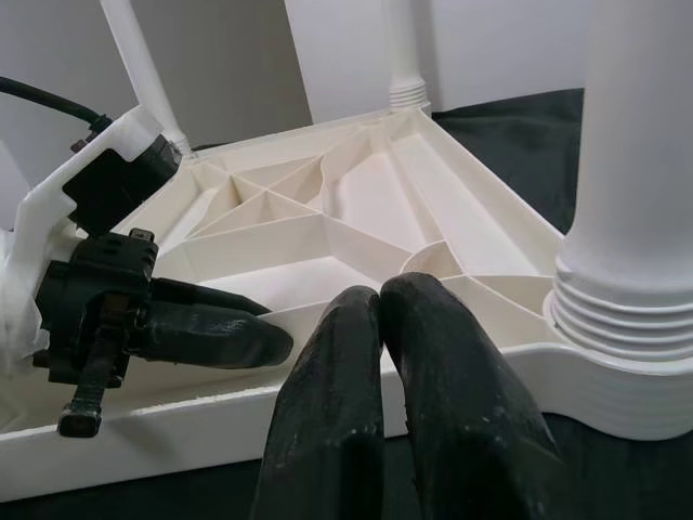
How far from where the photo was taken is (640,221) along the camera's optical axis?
125mm

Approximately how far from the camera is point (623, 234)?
0.13 m

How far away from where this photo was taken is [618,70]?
4.72 inches

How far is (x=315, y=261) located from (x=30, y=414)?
0.606 feet

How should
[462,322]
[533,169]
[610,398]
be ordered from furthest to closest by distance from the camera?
[533,169]
[610,398]
[462,322]

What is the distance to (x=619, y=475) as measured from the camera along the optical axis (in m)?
0.14

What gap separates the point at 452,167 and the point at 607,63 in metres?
0.29

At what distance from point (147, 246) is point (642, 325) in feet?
0.62

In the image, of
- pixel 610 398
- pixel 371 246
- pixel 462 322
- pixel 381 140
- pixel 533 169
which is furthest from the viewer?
pixel 381 140

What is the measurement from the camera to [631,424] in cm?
14.0

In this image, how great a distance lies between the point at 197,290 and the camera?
0.21 metres

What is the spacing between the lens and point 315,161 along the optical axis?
466mm

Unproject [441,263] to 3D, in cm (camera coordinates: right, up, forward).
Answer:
(5.3, -0.5, 24.5)

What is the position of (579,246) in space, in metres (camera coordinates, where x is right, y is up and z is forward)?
(0.078, 0.003, 0.145)

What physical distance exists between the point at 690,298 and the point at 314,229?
230mm

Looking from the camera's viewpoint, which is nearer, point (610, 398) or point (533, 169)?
point (610, 398)

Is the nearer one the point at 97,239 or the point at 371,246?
the point at 97,239

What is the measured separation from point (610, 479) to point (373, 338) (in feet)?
0.40

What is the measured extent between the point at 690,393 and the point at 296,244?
9.47 inches

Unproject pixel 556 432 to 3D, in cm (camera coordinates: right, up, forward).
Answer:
(7.6, -6.4, 15.7)

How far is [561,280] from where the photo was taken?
0.15 m

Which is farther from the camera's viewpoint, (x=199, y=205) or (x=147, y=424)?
(x=199, y=205)

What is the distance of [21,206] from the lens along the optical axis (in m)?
0.14
